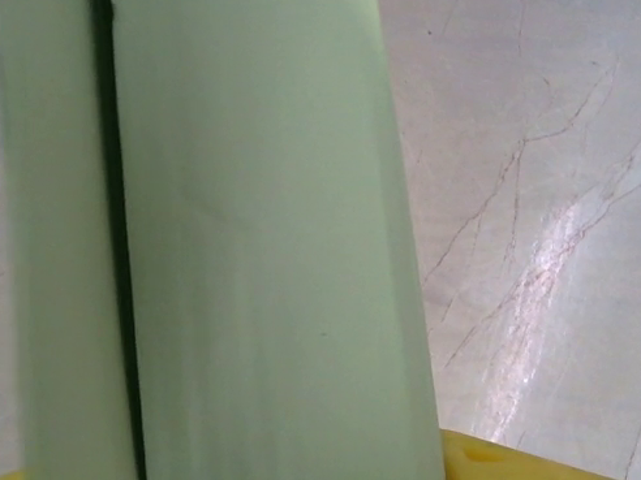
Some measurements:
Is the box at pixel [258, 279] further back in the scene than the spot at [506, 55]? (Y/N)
N

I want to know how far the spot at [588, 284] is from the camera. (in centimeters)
18.0 centimeters

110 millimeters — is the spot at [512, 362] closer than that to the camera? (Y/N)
N

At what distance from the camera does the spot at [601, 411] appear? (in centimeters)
17.4 centimeters

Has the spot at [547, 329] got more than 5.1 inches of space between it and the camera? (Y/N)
Y

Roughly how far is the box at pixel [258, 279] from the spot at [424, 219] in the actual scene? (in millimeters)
130 millimeters

